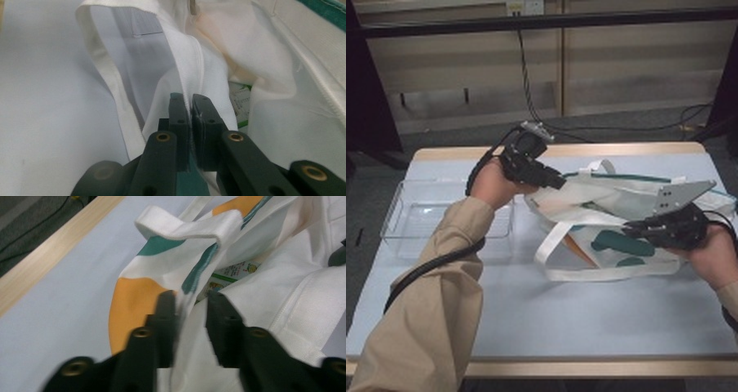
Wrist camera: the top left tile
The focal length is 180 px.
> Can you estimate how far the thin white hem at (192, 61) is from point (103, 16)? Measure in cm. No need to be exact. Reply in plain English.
Close to 29 cm.
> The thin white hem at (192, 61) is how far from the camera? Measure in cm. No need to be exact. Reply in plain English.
12 cm, roughly.
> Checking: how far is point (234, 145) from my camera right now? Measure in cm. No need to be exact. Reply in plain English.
Roughly 6 cm.
